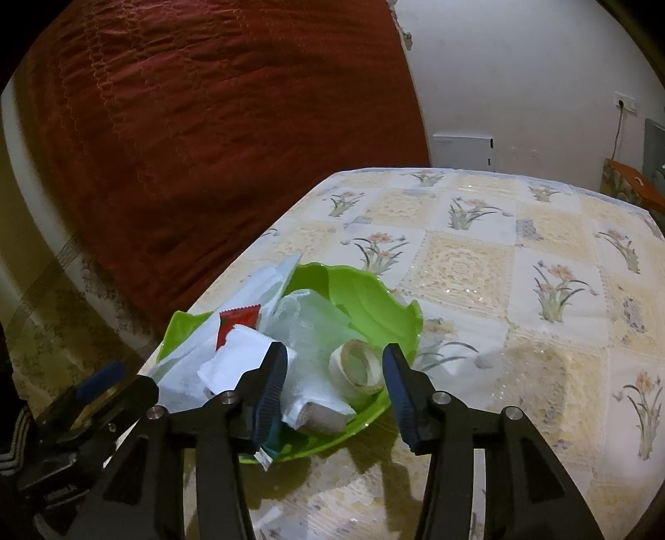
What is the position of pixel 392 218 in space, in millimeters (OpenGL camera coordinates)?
(76, 82, -319)

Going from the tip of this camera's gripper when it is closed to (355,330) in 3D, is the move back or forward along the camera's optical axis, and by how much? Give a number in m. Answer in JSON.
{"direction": "forward", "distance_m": 0.055}

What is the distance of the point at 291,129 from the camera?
24.68 inches

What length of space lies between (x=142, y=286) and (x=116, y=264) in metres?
0.076

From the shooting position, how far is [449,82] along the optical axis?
1.067 meters

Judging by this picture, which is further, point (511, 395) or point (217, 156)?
point (217, 156)

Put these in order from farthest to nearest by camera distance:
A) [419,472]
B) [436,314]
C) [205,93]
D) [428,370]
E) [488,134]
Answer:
[488,134], [205,93], [436,314], [428,370], [419,472]

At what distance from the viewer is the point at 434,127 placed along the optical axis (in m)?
1.366

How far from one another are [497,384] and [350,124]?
0.937 m

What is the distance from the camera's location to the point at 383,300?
18.4cm

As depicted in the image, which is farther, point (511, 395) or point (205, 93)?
point (205, 93)

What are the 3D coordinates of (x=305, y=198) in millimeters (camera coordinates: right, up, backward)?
(-51, 156, -458)

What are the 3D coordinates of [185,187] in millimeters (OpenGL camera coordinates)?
(-313, 202, -453)

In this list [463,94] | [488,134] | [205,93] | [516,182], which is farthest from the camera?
[488,134]

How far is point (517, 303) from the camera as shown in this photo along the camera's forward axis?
6.98 inches

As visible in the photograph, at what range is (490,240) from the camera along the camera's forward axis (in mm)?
236

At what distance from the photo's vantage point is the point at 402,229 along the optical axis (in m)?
0.297

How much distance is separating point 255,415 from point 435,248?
0.784 ft

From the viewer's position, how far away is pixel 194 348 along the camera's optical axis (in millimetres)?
182

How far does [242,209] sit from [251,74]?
1.242 ft

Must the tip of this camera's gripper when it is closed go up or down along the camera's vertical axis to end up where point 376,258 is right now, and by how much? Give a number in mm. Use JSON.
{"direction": "up", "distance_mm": 62}

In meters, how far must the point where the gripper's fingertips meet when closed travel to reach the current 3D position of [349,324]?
0.079

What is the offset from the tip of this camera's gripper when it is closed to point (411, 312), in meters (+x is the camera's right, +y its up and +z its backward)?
(0.048, 0.018, -0.025)

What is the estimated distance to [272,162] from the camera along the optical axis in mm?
609

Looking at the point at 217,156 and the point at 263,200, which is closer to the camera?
the point at 217,156

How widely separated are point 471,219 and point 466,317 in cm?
14.4

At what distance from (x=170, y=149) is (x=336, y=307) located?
494 millimetres
